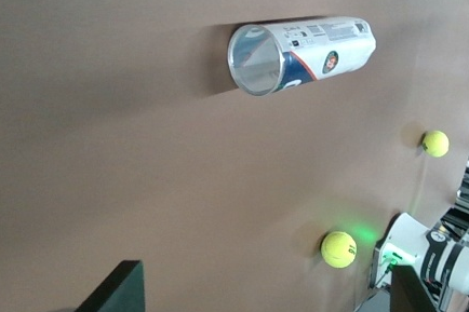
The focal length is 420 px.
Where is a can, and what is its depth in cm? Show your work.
Pixel: (275, 57)
Opposite edges: (299, 21), (304, 82)
Size in pixels = √((304 − 299)² + (82 − 21)²) = 61 px
Physical size ≈ 6.7 cm
Depth = focal length × physical size ÷ size in pixels = 420 × 6.7 ÷ 61 = 46.1 cm
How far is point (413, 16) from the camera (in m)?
0.823
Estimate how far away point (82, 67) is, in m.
0.331
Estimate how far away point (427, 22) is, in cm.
88.8
